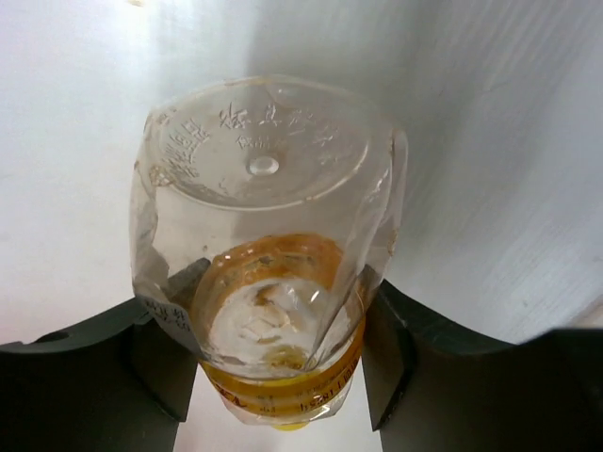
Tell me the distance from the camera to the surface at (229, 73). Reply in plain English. 0.132 m or so.
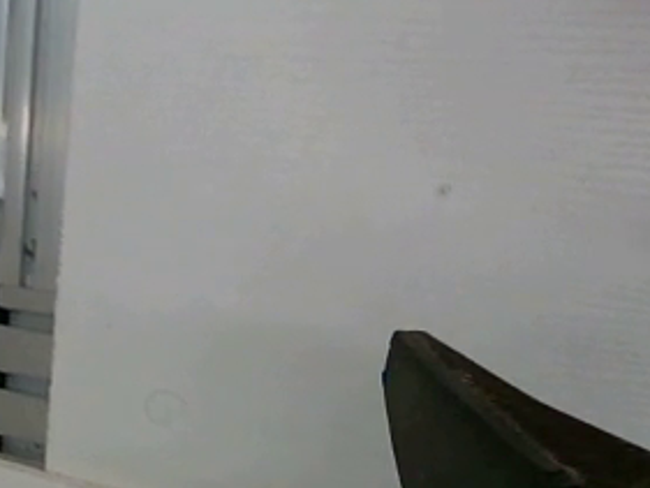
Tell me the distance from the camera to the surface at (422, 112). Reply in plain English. 0.316 m or so.
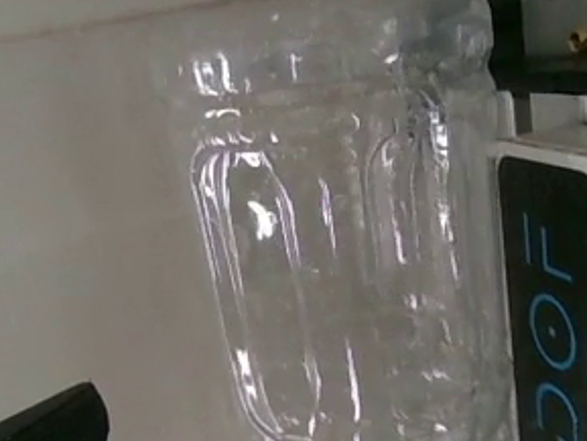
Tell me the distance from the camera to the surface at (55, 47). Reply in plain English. 0.182 m or so.
